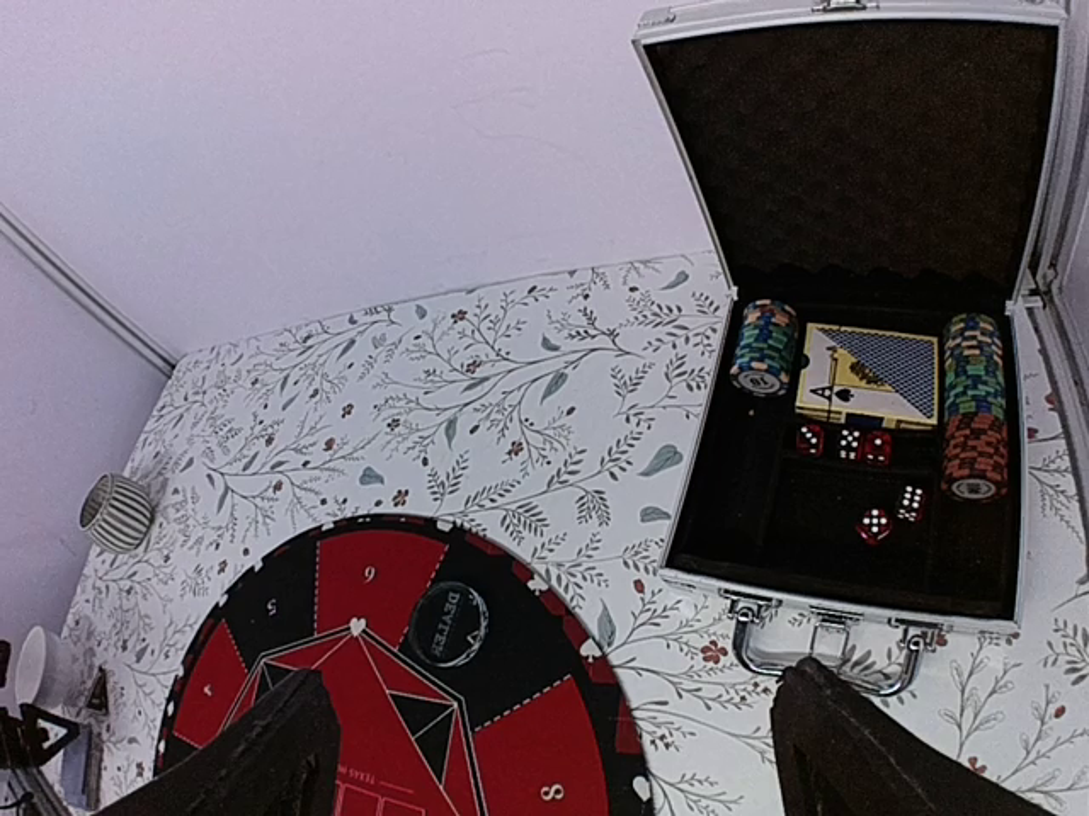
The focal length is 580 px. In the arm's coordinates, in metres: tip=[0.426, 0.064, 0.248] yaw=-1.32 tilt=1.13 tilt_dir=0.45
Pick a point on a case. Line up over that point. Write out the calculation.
Case: at (882, 153)
Going straight down, the gripper lands at: (728, 744)
Offset right in the picture ≈ 0.156 m
Offset up in the picture ≈ 0.239 m
Picture right, in the arm's axes = (cos(yaw), sin(yaw)) = (cos(-1.32), sin(-1.32)) = (0.248, -0.969)
Picture up, in the arm's axes = (-sin(yaw), cos(yaw)) = (0.969, 0.248)
Move = offset right × picture right + offset up × picture up = 0.156 × (0.248, -0.969) + 0.239 × (0.969, 0.248) = (0.270, -0.092) m
Target = tip + move = (0.426, 0.064) + (0.270, -0.092) = (0.696, -0.028) m
Distance to move = √(0.270² + (-0.092)²) = 0.285 m
Lined up already (within 0.02 m)? 0.285 ≥ 0.02, so no
